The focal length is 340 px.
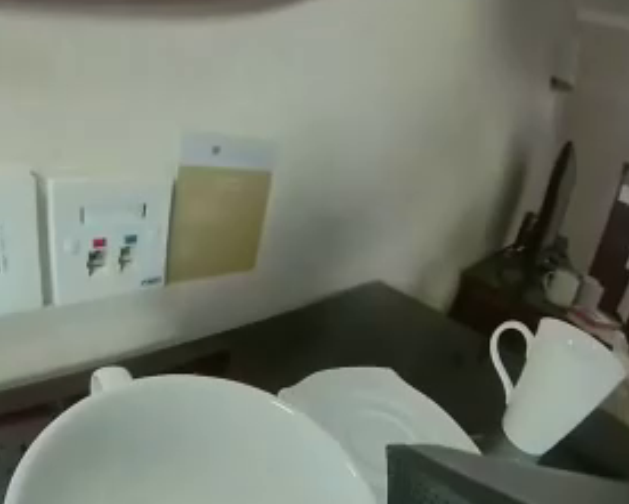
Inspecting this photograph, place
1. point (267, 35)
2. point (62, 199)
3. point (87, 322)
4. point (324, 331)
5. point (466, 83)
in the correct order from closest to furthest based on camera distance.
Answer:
point (62, 199)
point (87, 322)
point (267, 35)
point (324, 331)
point (466, 83)

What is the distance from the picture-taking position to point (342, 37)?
0.33 m

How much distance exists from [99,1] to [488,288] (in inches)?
47.01

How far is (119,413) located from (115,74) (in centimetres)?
19.3

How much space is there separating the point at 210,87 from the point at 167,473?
0.24m

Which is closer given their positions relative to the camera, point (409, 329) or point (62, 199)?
point (62, 199)

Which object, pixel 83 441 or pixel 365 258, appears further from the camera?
pixel 365 258

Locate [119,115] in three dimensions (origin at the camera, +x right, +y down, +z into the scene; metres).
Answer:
(-0.113, -0.089, 0.184)

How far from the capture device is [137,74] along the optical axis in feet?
0.61

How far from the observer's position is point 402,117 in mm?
475

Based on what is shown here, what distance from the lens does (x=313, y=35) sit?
0.984 feet

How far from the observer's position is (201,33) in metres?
0.21

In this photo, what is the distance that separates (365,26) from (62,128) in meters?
0.33

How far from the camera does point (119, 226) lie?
20.1cm

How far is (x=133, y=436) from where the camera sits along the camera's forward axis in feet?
0.27

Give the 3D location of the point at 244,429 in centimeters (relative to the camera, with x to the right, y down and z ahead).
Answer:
(-1.9, 5.6, 10.0)

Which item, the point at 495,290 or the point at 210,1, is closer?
the point at 210,1

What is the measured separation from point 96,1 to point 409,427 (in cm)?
34.9

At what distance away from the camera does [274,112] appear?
0.953 ft

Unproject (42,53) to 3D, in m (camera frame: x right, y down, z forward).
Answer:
(-0.135, -0.116, 0.135)

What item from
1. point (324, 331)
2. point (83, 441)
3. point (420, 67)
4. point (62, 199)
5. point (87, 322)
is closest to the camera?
point (83, 441)

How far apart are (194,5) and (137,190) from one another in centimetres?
13.5

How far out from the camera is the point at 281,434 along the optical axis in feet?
0.33
